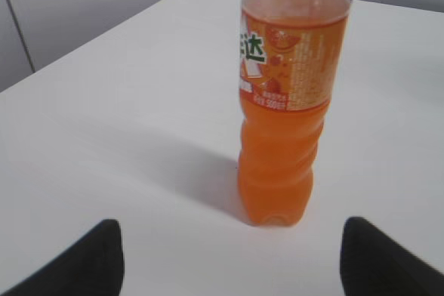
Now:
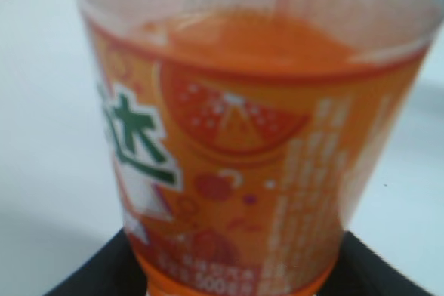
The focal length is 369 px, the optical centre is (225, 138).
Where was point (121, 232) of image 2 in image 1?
on the gripper
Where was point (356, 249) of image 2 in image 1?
on the gripper
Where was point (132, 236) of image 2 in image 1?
on the gripper
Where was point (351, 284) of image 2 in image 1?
on the gripper
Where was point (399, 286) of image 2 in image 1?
on the gripper
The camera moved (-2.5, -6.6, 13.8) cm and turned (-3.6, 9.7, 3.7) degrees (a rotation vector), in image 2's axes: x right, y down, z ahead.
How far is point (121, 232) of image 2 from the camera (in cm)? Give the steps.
In image 1: it moves with the camera, so can't triangulate
Depth by eye: about 10.5 cm
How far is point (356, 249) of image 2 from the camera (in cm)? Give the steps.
In image 1: it moves with the camera, so can't triangulate
Depth by eye: about 9.5 cm
